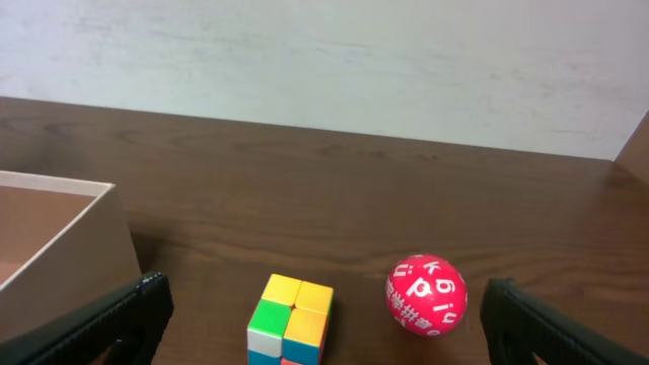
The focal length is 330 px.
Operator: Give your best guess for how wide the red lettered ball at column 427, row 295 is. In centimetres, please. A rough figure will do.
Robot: 6 centimetres
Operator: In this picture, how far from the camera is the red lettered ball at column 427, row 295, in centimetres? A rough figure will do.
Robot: 24 centimetres
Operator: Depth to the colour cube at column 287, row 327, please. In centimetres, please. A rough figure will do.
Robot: 21 centimetres
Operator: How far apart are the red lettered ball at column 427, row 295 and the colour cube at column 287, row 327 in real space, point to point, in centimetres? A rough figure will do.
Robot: 10 centimetres
